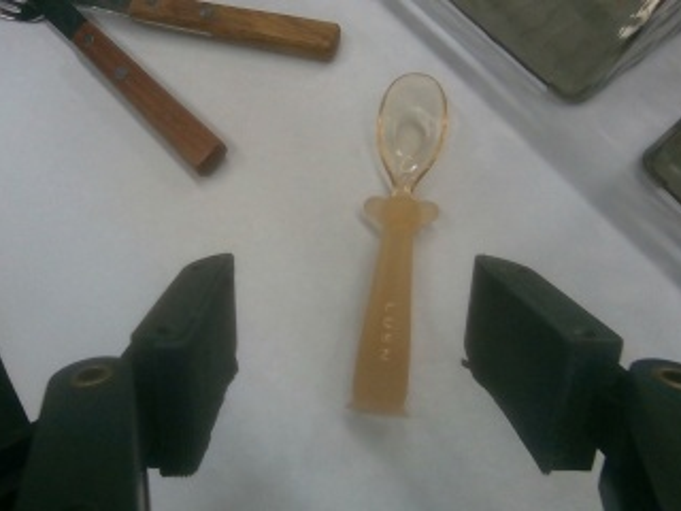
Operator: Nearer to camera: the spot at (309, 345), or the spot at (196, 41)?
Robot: the spot at (309, 345)
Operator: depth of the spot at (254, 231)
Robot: 18.3 centimeters
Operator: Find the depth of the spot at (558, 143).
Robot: 19.3 centimeters
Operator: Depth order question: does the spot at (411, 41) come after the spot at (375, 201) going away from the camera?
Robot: yes
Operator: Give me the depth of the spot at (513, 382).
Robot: 8.6 centimeters
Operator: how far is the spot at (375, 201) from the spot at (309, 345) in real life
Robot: 6.0 centimeters
